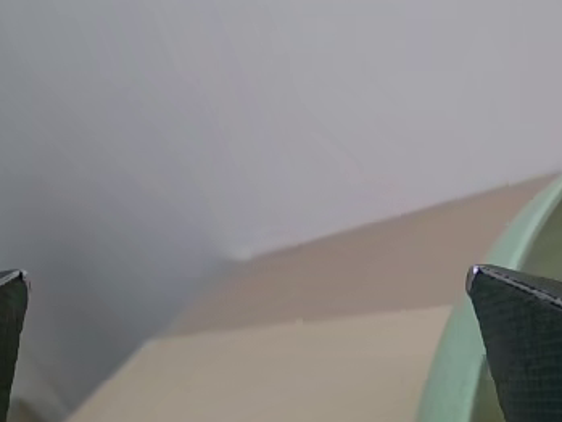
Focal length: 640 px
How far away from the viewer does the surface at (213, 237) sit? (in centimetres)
approx. 94.9 centimetres

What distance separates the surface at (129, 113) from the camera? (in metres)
approx. 0.881 metres

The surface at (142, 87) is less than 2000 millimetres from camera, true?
yes

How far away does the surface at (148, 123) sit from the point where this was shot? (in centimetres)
approx. 87.5 centimetres

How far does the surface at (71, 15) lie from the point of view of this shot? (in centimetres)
approx. 83.0 centimetres

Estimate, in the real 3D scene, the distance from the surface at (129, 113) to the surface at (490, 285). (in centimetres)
approx. 83.0 centimetres

